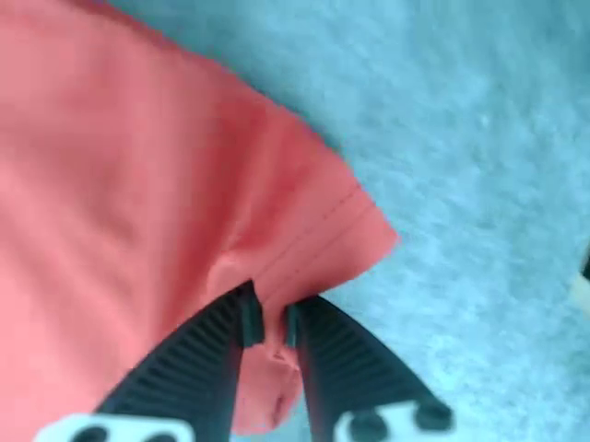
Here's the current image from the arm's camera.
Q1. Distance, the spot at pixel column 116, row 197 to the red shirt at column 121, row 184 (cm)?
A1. ~0.5cm

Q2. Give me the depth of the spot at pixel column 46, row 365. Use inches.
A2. Depth: 5.9in.

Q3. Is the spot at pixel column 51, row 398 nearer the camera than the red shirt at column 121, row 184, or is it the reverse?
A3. Going with the red shirt at column 121, row 184.

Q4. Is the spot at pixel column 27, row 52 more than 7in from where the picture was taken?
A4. nope

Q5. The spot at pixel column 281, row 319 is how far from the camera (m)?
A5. 0.131m or so.

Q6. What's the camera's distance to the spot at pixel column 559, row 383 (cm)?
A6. 15.2cm.

